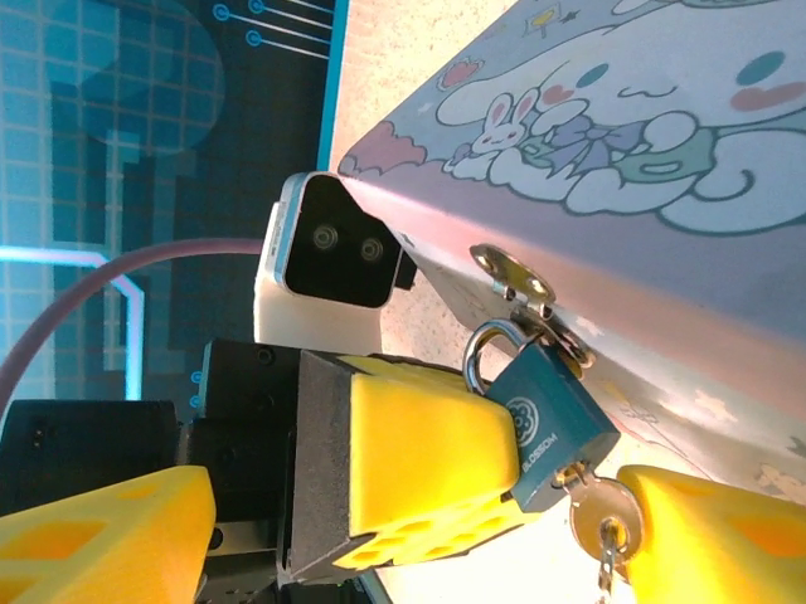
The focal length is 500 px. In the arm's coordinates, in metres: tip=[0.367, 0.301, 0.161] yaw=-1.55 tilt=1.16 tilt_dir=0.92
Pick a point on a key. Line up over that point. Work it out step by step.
Key: at (606, 521)
Where the gripper would land: (449, 485)
Error right in the image ≈ 0.023 m
Error up in the image ≈ -0.003 m
Image right, in the arm's axes = (cos(yaw), sin(yaw)) = (cos(-1.55), sin(-1.55)) = (0.021, -1.000)
Image up, in the arm's axes = (-sin(yaw), cos(yaw)) = (1.000, 0.021)
Move = error right × image right + error up × image up = 0.023 × (0.021, -1.000) + (-0.003) × (1.000, 0.021) = (-0.003, -0.023) m
Goal = tip + move = (0.367, 0.301) + (-0.003, -0.023) = (0.364, 0.278) m
Distance to move = √((-0.003)² + (-0.023)²) = 0.023 m
Lined up before moving (within 0.02 m)? 0.023 ≥ 0.02, so no
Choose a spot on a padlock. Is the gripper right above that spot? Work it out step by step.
Padlock: at (563, 430)
Where the gripper would land: (449, 485)
Error right in the image ≈ 0.018 m
Error up in the image ≈ 0.012 m
Image right, in the arm's axes = (cos(yaw), sin(yaw)) = (cos(-1.55), sin(-1.55)) = (0.021, -1.000)
Image up, in the arm's axes = (-sin(yaw), cos(yaw)) = (1.000, 0.021)
Move = error right × image right + error up × image up = 0.018 × (0.021, -1.000) + 0.012 × (1.000, 0.021) = (0.012, -0.018) m
Goal = tip + move = (0.367, 0.301) + (0.012, -0.018) = (0.379, 0.283) m
Distance to move = √(0.012² + (-0.018)²) = 0.022 m
Lined up (within 0.02 m)? 0.022 ≥ 0.02, so no
